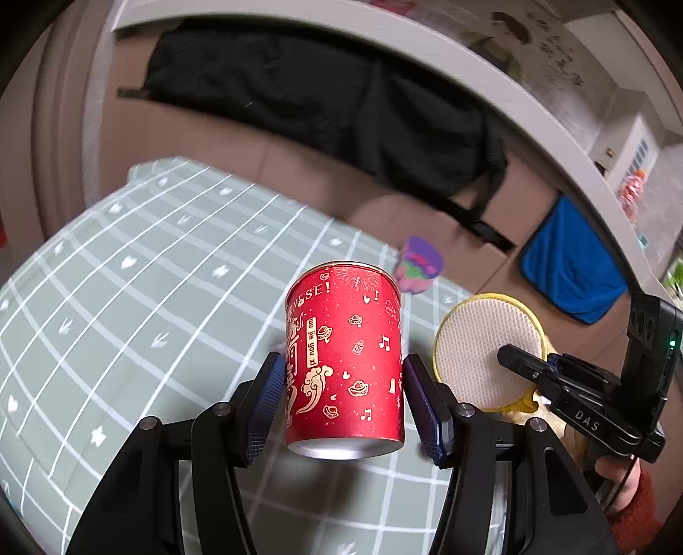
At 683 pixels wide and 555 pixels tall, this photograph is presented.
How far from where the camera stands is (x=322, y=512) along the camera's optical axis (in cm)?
13.2

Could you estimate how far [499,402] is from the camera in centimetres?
20.0

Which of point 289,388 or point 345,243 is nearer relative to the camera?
point 289,388

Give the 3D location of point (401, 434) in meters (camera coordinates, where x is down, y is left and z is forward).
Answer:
(0.059, -0.024, 0.093)

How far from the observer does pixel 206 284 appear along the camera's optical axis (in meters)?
0.229

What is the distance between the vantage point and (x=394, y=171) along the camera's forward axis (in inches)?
13.49

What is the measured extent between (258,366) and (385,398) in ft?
0.447

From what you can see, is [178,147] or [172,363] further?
[178,147]

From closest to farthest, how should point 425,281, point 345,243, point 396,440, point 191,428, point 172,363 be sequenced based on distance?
1. point 191,428
2. point 396,440
3. point 172,363
4. point 425,281
5. point 345,243

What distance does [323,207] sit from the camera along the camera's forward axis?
1.331ft

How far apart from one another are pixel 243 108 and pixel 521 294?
584 millimetres

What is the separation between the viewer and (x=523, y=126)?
0.795 feet

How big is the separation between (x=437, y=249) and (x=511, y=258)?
141mm

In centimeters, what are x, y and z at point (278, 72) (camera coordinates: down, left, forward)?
(-30.2, 9.0, 26.6)

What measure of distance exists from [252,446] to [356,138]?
1.079ft

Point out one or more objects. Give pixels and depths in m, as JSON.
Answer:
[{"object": "black bag", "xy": [325, 107], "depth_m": 0.291}, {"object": "blue cloth", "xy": [568, 265], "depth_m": 0.357}, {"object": "red cup", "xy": [345, 359], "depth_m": 0.098}]

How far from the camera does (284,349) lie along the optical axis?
8.63 inches

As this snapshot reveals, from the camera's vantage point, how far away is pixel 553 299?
40.5 centimetres
